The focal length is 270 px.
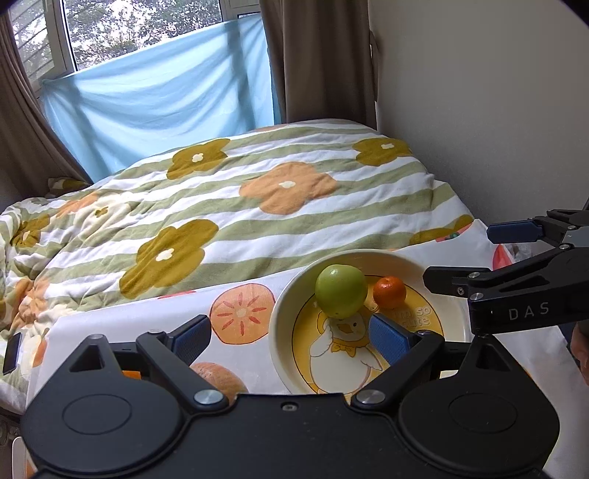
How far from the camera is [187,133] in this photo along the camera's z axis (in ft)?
4.38

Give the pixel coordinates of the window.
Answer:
[147, 33]

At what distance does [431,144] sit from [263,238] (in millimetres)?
816

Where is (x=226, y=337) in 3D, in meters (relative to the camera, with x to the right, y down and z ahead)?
(-0.070, 0.091, 0.292)

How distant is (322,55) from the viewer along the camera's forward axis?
1.06 metres

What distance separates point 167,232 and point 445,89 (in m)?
1.05

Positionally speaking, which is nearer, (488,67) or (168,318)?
(168,318)

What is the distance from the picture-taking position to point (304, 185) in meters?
0.81

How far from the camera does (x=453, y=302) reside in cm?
25.1

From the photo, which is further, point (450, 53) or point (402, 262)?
point (450, 53)

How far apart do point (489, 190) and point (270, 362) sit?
88.8cm

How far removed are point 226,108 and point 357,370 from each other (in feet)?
4.80

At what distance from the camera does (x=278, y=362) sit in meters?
0.23

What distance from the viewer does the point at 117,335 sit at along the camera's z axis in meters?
0.30

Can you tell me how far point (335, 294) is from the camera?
0.26 m

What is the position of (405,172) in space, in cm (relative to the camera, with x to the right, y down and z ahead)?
(35.7, -25.6, 76.6)

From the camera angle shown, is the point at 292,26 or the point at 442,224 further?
the point at 292,26

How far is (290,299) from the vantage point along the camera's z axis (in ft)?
0.94
